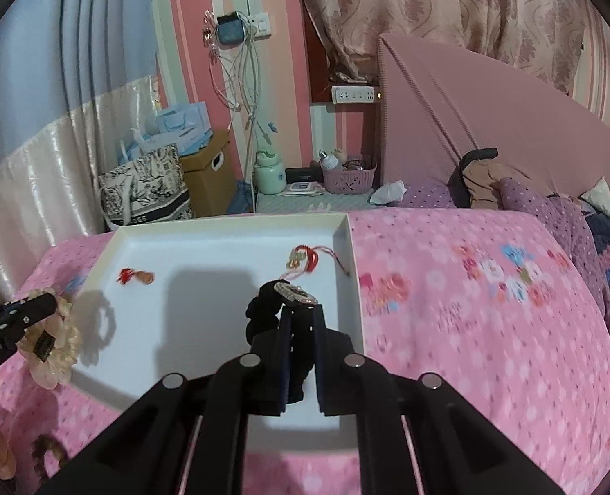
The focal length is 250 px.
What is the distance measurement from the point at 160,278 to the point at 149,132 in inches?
32.53

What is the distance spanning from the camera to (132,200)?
0.539 m

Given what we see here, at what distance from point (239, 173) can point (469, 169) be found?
0.886 m

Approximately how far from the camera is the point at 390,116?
690 mm

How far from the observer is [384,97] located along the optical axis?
2.172ft

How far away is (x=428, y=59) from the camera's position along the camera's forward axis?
577mm

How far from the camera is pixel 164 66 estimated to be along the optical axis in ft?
2.092

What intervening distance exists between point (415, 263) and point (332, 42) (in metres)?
0.745

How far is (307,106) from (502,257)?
2.591ft

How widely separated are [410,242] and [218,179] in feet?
2.324

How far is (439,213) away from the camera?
32.4 centimetres

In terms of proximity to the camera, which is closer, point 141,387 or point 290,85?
point 141,387

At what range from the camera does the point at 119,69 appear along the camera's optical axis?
1.610 ft

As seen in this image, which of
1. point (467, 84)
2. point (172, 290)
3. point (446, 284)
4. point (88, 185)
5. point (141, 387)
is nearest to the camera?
point (141, 387)

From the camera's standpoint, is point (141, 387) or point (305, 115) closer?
point (141, 387)

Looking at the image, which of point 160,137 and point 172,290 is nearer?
point 172,290

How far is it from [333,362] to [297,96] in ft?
2.937

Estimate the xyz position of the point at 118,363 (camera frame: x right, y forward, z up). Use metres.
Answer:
(-0.201, 0.195, -0.126)

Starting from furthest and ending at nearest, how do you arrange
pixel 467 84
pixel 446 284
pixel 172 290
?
pixel 467 84
pixel 172 290
pixel 446 284

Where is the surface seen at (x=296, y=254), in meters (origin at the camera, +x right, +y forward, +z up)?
(-0.010, 0.286, -0.008)

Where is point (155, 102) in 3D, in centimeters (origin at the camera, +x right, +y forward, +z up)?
(-57.4, 73.0, 56.0)

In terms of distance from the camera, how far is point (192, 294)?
259mm

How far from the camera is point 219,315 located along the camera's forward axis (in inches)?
9.44
